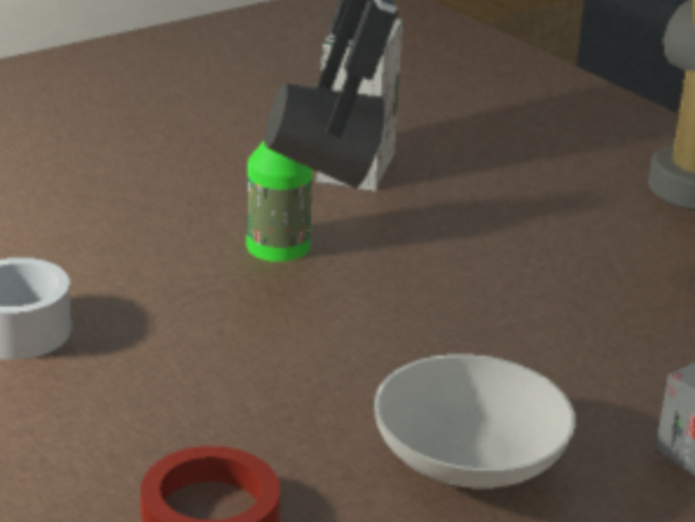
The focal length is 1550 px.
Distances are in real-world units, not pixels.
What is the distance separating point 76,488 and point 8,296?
275 millimetres

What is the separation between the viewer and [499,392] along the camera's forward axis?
1.294 m

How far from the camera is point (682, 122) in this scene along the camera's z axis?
163.6 centimetres

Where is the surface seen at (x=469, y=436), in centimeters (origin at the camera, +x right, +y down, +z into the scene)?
(9.9, 14.3, 126.6)

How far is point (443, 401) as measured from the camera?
1.292 m

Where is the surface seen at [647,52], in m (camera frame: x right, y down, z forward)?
(0.529, -0.368, 2.736)

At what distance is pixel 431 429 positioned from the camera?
4.169 feet

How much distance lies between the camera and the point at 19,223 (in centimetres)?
155.2

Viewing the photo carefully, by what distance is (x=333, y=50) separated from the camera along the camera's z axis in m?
1.359

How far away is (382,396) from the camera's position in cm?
125.0

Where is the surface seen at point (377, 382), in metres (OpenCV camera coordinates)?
(0.026, 0.105, 1.334)

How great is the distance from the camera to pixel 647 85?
275.8 cm

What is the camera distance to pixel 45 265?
54.58 inches
